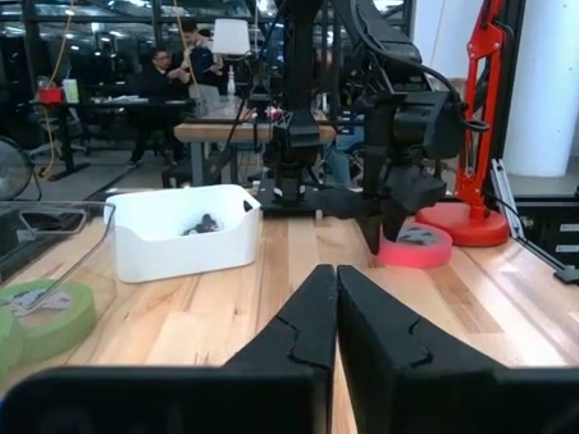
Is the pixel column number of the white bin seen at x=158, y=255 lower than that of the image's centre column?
Yes.
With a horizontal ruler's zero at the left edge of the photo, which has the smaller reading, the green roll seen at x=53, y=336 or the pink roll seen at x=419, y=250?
The green roll.
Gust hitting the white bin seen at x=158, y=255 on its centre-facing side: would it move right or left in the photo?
Left.
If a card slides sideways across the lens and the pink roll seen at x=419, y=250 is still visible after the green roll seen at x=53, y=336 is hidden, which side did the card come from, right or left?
Left.
